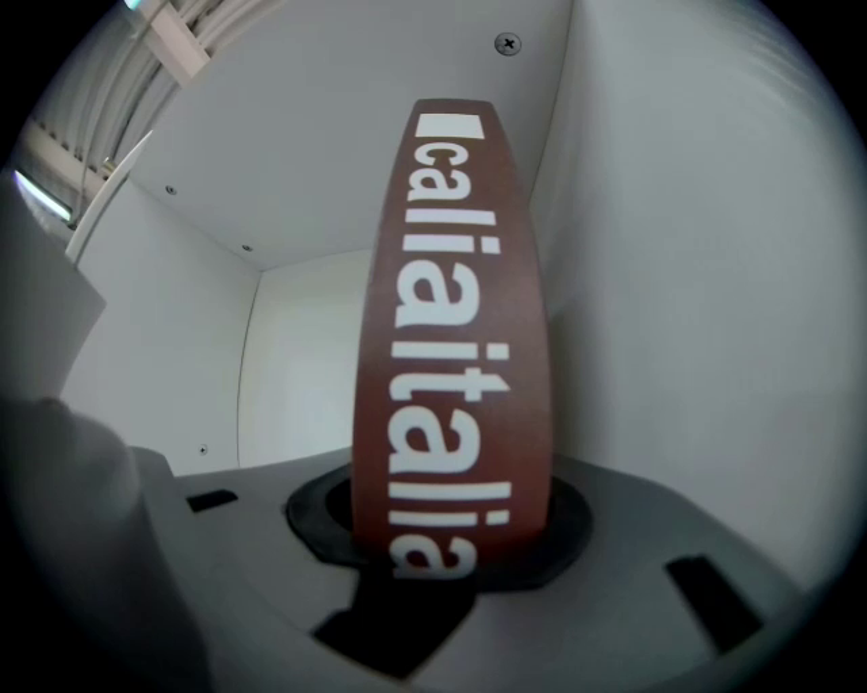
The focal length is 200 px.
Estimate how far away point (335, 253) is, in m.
0.22
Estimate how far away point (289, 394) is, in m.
0.20
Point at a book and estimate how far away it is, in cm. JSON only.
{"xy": [454, 339], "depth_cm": 5.6}
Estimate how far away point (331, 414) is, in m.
0.19
